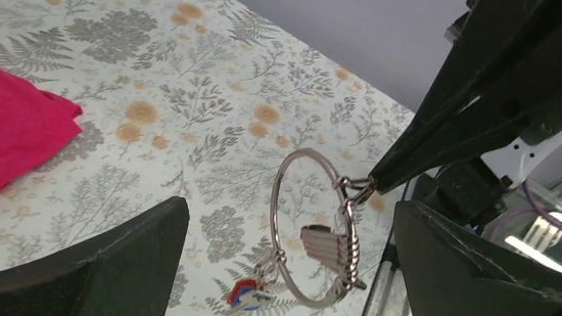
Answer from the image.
Euclidean distance to the red cloth @ (20, 124) from fingertips (centimeters): 41
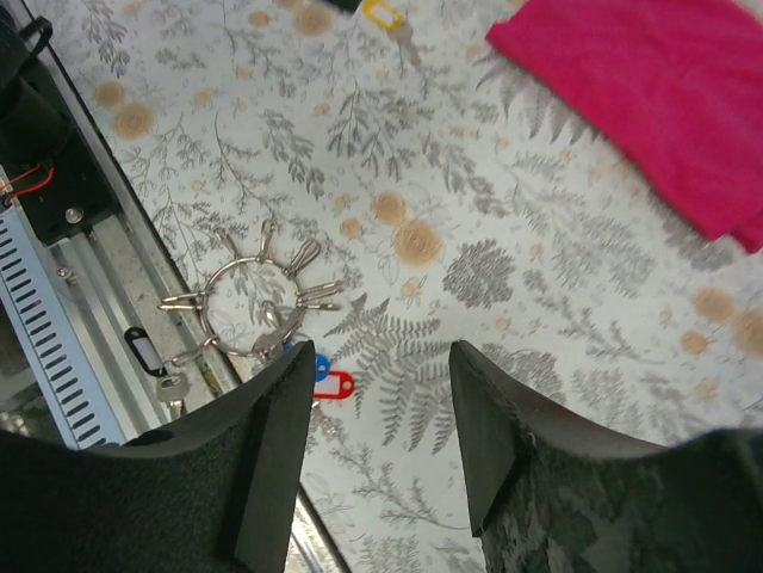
Euclidean distance to the red cloth @ (663, 74) from fingertips (centimeters): 44
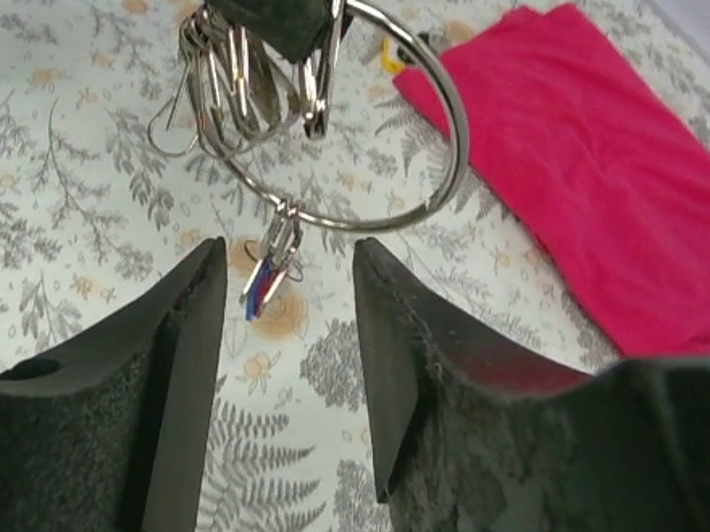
Euclidean distance to the red cloth @ (664, 250) from fingertips (centimeters): 43
